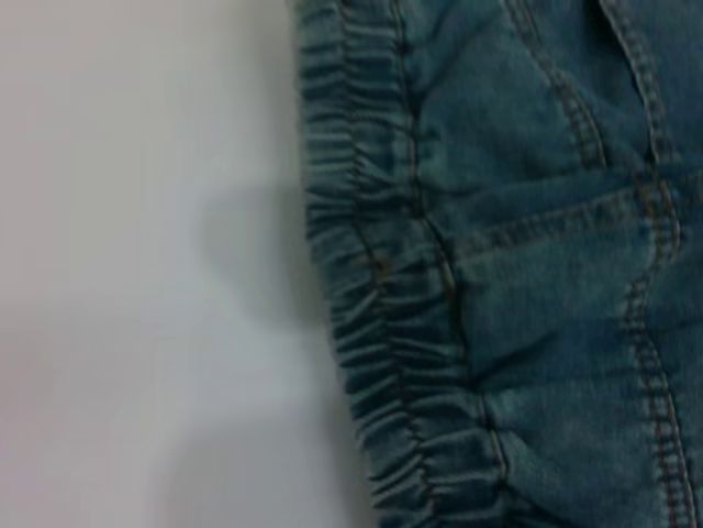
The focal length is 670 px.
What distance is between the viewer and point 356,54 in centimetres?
27.3

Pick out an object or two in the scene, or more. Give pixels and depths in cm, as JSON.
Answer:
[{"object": "waist", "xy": [386, 330], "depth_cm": 22.6}]

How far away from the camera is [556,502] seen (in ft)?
0.69

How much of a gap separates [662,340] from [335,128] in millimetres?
141

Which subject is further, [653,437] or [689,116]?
[689,116]

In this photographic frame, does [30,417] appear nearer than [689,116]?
Yes

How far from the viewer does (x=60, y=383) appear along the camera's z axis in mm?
231

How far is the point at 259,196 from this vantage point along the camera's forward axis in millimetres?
258

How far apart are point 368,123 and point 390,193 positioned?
3.2 centimetres

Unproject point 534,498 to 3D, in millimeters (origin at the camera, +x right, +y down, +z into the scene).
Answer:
(59, 72, 210)

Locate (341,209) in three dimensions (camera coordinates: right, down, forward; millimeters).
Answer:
(-1, -22, 249)

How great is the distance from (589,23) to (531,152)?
0.248ft

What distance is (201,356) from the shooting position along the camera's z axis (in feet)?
0.78

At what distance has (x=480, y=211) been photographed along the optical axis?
9.21 inches

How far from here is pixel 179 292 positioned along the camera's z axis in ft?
0.80

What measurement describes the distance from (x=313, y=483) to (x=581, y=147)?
15.9 cm

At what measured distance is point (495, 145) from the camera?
260 mm

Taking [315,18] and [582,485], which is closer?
[582,485]
